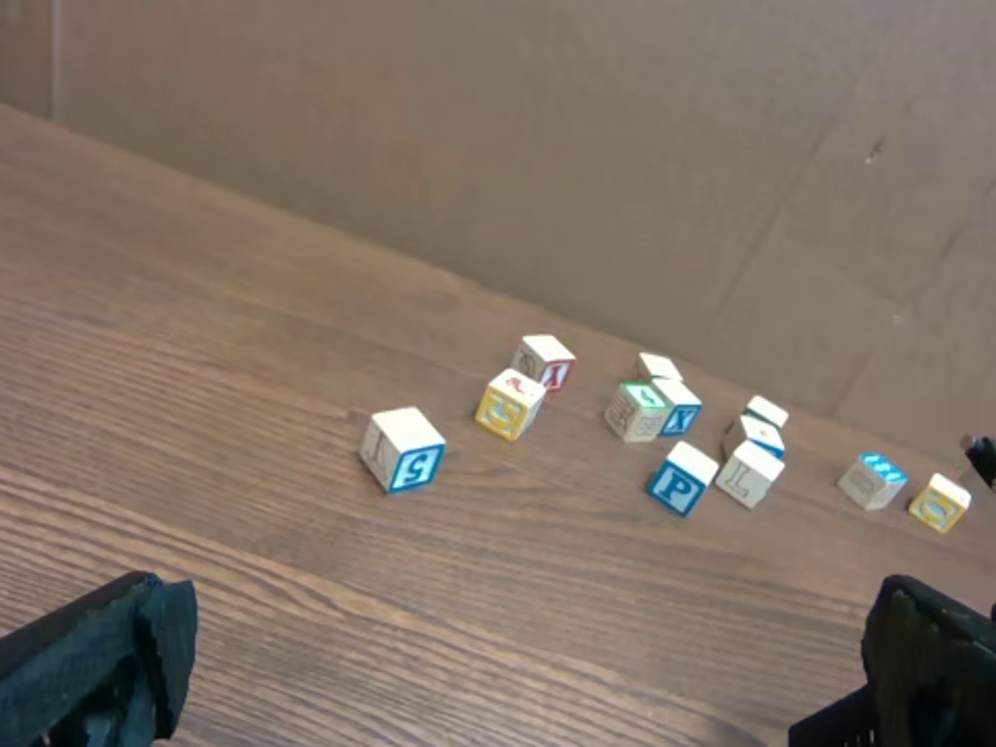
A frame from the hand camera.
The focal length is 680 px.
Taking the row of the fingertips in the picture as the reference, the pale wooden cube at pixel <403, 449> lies above it.
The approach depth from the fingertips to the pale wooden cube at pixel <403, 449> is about 0.22m.
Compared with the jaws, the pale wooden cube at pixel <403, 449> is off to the left.
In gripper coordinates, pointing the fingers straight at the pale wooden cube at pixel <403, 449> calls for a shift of 0.05m left and 0.11m down.
